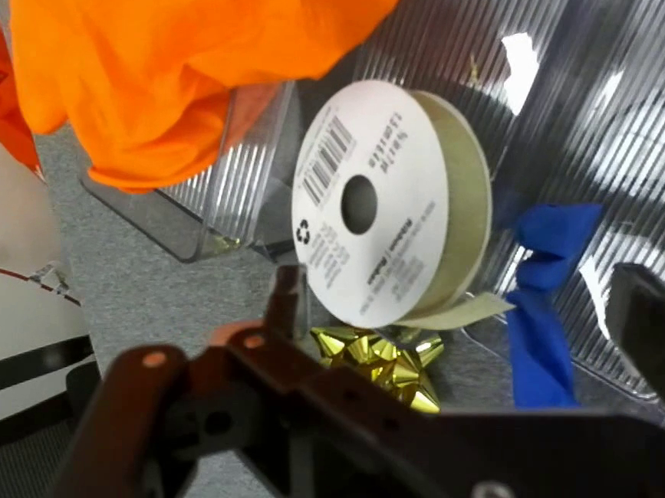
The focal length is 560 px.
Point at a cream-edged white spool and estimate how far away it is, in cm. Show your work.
Location: (390, 209)
Edge pixels: (389, 84), (393, 323)
Size in the image = √((393 − 389)² + (323 − 84)²) = 239 px
Actual size ≈ 7.2 cm
Depth = focal length × actual size / size in the image = 560 × 7.2 / 239 = 16.9 cm
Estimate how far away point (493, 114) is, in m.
0.231
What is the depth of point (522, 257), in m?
0.221
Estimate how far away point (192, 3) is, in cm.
14.5
